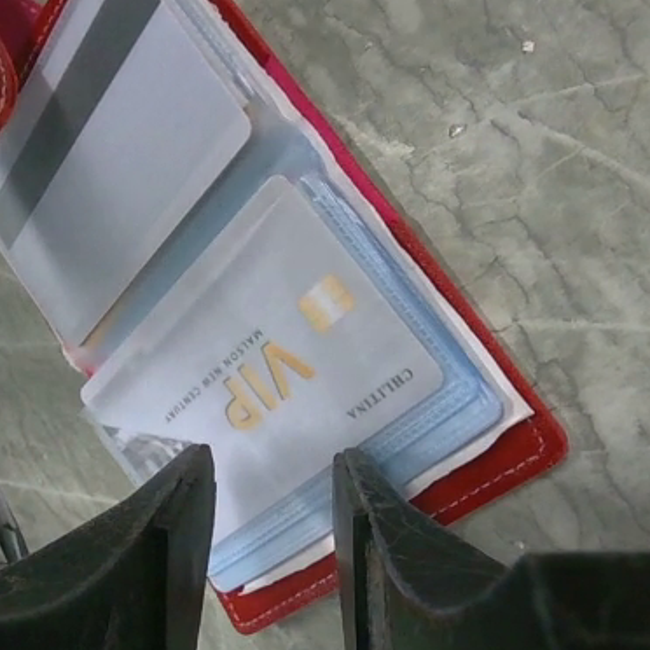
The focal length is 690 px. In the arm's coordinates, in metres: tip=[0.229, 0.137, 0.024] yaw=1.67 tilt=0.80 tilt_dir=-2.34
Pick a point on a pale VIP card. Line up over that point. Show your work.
Pale VIP card: at (276, 359)
Going straight down, the gripper lands at: (299, 445)
Error right in the image ≈ -0.006 m
Error up in the image ≈ 0.019 m
Image right, in the arm's axes = (cos(yaw), sin(yaw)) = (cos(1.67), sin(1.67)) = (-0.099, 0.995)
Image up, in the arm's axes = (-sin(yaw), cos(yaw)) = (-0.995, -0.099)
Move = error right × image right + error up × image up = -0.006 × (-0.099, 0.995) + 0.019 × (-0.995, -0.099) = (-0.018, -0.008) m
Goal = tip + move = (0.229, 0.137) + (-0.018, -0.008) = (0.211, 0.129) m
Length of the move = √((-0.018)² + (-0.008)²) = 0.01970 m
Lined up already (within 0.02 m)? 0.01970 < 0.02, so yes
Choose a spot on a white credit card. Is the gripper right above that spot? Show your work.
White credit card: at (124, 126)
Going straight down, the gripper lands at: (299, 445)
Error right in the image ≈ -0.048 m
Error up in the image ≈ 0.068 m
Image right, in the arm's axes = (cos(yaw), sin(yaw)) = (cos(1.67), sin(1.67)) = (-0.099, 0.995)
Image up, in the arm's axes = (-sin(yaw), cos(yaw)) = (-0.995, -0.099)
Move = error right × image right + error up × image up = -0.048 × (-0.099, 0.995) + 0.068 × (-0.995, -0.099) = (-0.063, -0.054) m
Goal = tip + move = (0.229, 0.137) + (-0.063, -0.054) = (0.166, 0.083) m
Length of the move = √((-0.063)² + (-0.054)²) = 0.083 m
Lined up (within 0.02 m)? 0.083 ≥ 0.02, so no
